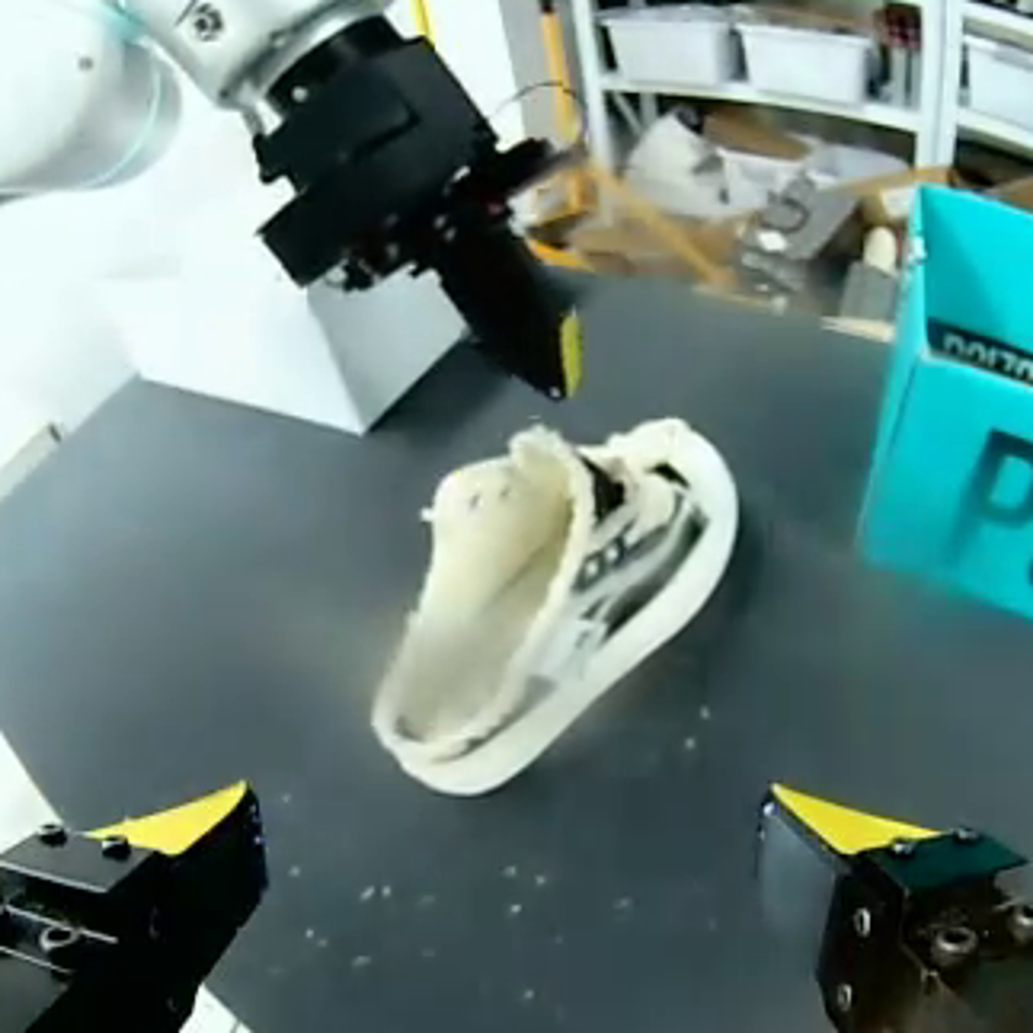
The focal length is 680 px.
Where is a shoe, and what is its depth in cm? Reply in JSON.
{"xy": [570, 558], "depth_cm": 29.0}
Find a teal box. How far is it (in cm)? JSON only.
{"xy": [1028, 414], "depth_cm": 25.2}
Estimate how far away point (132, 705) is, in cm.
40.6
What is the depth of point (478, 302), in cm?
28.5
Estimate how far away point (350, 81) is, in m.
0.197
